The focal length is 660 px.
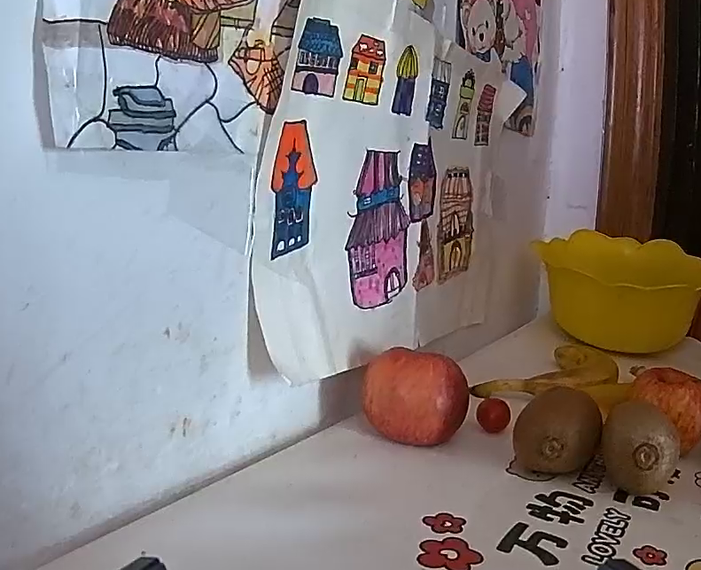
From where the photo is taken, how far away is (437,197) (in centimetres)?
55.3

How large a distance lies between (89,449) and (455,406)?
0.760ft

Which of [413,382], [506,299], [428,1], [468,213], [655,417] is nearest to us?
[655,417]

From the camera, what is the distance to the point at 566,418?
0.370 m

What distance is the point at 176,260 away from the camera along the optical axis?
0.315 meters

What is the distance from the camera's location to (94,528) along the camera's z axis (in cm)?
28.1

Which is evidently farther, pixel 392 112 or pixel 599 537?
pixel 392 112

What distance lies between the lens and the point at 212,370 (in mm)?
345

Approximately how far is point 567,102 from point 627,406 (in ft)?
1.889

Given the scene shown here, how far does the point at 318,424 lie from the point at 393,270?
127mm

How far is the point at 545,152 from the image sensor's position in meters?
0.817

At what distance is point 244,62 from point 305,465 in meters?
0.230

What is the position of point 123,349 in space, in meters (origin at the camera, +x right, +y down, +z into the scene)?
(-0.105, 0.027, 0.292)

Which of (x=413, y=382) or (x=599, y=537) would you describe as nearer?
(x=599, y=537)

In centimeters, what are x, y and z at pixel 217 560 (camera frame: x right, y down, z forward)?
(-6.1, 12.1, 27.2)

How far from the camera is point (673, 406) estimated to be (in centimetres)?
40.1

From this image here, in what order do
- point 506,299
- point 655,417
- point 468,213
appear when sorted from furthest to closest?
1. point 506,299
2. point 468,213
3. point 655,417

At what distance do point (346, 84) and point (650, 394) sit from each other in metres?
0.289

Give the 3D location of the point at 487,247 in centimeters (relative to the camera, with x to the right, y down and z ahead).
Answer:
(14.0, -4.0, 66.7)

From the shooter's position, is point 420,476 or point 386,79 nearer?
point 420,476

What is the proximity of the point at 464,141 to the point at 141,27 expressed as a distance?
37.4cm

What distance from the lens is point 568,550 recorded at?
0.960 feet

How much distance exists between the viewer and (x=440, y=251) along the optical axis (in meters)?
0.564
